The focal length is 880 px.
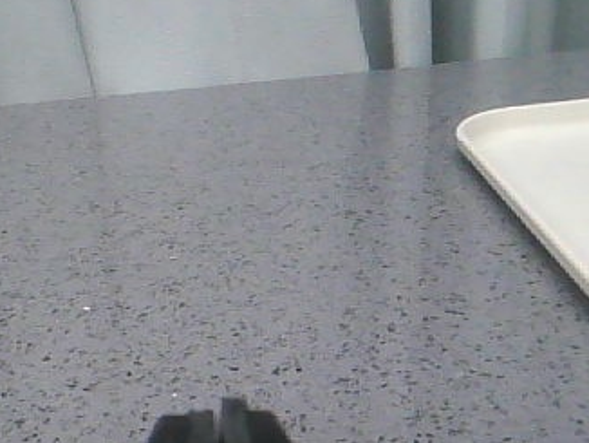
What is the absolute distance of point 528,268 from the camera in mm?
326

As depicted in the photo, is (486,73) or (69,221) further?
(486,73)

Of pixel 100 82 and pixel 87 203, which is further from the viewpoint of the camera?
pixel 100 82

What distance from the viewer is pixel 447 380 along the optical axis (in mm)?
262

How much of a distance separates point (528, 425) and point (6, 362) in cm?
16.3

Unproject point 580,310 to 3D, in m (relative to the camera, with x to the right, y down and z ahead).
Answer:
(0.092, 0.029, 0.297)

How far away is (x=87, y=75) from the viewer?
0.586m

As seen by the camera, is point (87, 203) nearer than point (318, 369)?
No

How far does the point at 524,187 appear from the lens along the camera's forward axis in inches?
15.50

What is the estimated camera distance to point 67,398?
26.3 centimetres

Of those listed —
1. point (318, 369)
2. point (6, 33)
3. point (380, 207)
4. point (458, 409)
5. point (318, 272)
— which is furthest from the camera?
point (6, 33)

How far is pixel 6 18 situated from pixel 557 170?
35.5 centimetres

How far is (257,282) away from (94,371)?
75 mm

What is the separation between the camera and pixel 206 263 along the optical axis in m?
0.346

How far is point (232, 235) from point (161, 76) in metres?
0.252

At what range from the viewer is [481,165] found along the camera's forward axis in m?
0.394

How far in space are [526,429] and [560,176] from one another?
0.187m

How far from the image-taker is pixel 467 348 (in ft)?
0.913

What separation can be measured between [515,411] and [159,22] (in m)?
0.402

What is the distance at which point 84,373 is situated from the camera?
27.6 cm

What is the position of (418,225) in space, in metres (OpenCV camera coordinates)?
(0.050, 0.002, 0.366)

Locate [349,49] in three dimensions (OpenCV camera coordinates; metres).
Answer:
(0.036, -0.113, 0.596)

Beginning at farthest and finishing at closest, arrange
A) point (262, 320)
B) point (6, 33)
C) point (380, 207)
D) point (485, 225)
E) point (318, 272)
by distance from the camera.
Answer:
point (6, 33)
point (380, 207)
point (485, 225)
point (318, 272)
point (262, 320)
